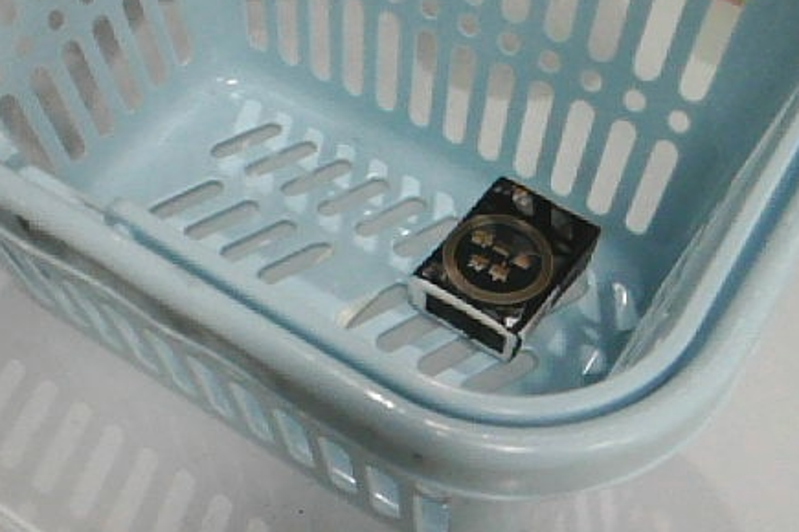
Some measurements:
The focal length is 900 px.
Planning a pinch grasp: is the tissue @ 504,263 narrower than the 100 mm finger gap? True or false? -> true
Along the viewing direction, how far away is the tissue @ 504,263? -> 39.2 cm
